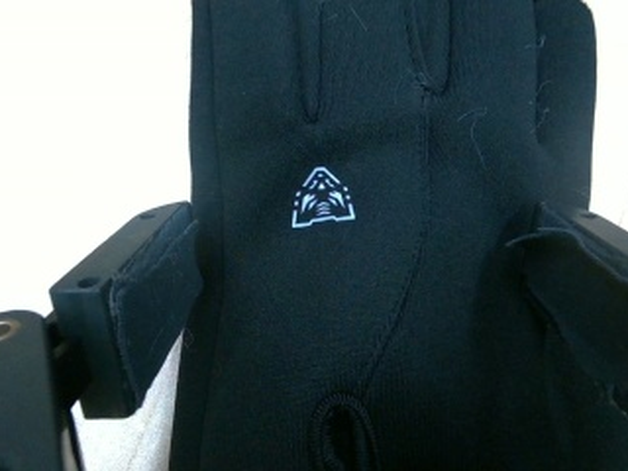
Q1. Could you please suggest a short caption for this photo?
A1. Black glove between gripper jaws

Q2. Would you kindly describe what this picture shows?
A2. A black fabric glove with a small pale triangular logo lies on a white surface, with dark gripper jaws on either side of it.

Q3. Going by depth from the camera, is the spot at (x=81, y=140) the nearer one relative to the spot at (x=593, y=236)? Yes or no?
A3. No.

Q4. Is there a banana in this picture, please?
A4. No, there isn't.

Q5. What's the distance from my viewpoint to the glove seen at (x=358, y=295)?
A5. 93 mm.

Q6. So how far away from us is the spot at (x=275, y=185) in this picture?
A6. 102 mm.

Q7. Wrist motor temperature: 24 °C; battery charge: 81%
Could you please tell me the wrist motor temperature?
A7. The wrist motor temperature is 24 °C.

